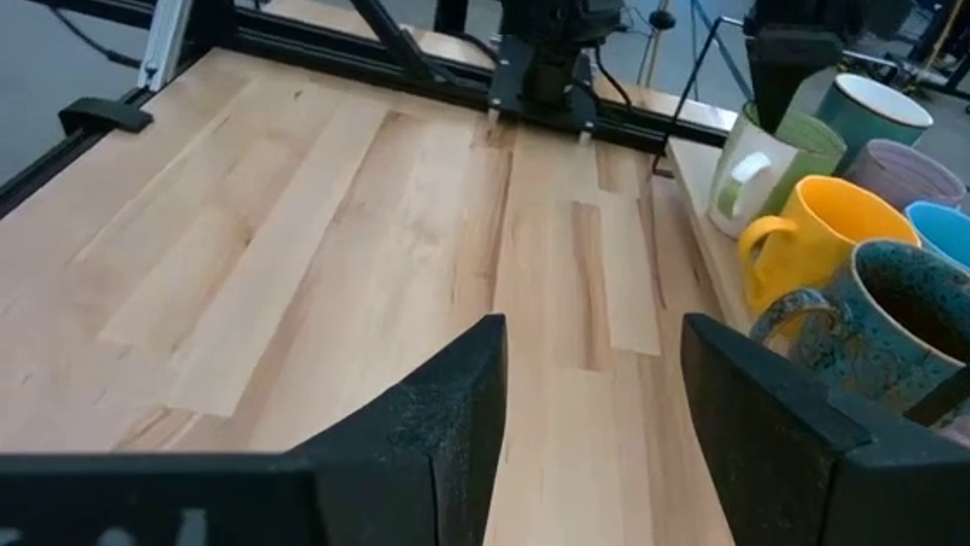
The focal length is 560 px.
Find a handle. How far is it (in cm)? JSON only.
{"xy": [803, 301], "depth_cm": 29.6}
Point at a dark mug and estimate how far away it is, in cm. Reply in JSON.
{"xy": [894, 284], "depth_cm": 34.8}
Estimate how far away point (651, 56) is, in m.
1.311
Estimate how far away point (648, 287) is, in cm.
49.5
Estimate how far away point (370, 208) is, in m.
0.475
